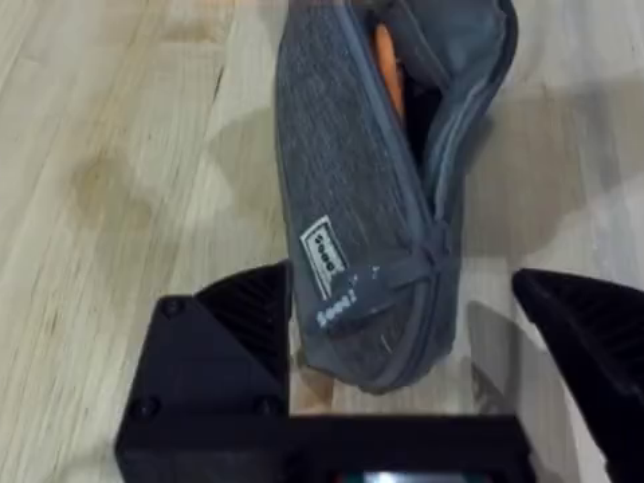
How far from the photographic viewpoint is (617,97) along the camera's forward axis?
13.01 inches

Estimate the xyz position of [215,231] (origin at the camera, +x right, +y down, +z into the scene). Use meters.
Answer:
(-0.061, -0.006, 0.275)

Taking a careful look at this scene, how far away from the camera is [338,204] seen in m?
0.212

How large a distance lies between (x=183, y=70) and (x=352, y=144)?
174 mm

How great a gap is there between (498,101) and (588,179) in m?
0.073

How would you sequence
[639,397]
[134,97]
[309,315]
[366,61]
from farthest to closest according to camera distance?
[134,97]
[309,315]
[366,61]
[639,397]

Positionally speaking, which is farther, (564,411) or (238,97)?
(238,97)

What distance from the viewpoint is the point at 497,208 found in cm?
29.0

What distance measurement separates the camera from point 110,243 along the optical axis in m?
0.269

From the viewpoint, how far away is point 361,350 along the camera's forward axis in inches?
8.32

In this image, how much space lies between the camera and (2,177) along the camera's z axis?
11.13 inches

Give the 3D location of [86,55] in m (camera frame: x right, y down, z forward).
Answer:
(-0.160, -0.126, 0.325)

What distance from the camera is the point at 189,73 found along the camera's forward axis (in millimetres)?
322

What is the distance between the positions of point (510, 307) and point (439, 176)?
0.340ft

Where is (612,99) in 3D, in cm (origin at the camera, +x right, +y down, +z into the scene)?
(18.8, -9.2, 32.9)

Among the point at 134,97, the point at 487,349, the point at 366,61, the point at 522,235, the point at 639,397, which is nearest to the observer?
the point at 639,397

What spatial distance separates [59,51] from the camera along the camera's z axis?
32.5 cm

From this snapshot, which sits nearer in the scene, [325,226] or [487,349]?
[325,226]

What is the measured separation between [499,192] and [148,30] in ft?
0.847

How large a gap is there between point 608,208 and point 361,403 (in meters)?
0.185

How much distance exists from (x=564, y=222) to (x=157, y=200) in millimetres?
235

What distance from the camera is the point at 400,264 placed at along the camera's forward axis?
0.617 ft

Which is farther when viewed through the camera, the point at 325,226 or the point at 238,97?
the point at 238,97
